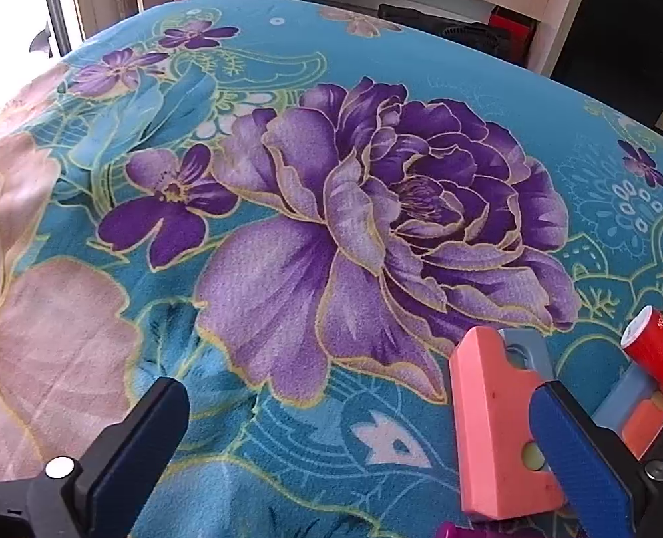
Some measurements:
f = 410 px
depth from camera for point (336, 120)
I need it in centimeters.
22.7 cm
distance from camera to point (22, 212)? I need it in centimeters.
16.4 cm
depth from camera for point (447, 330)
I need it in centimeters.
15.7 cm
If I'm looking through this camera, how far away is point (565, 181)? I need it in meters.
0.212 m
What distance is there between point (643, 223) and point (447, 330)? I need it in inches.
6.3 in
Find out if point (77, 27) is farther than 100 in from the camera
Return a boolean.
False
